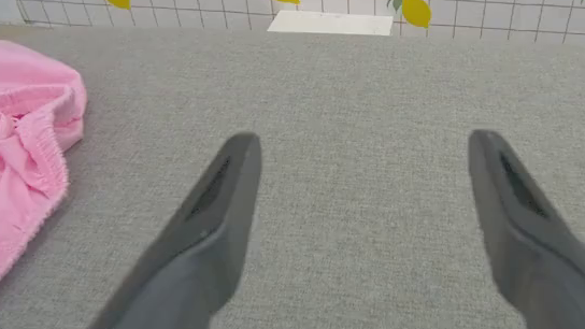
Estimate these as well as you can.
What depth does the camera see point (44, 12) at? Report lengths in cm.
Approximately 105 cm

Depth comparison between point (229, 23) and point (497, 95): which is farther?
Point (229, 23)

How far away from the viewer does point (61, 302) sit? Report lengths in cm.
Approximately 25 cm

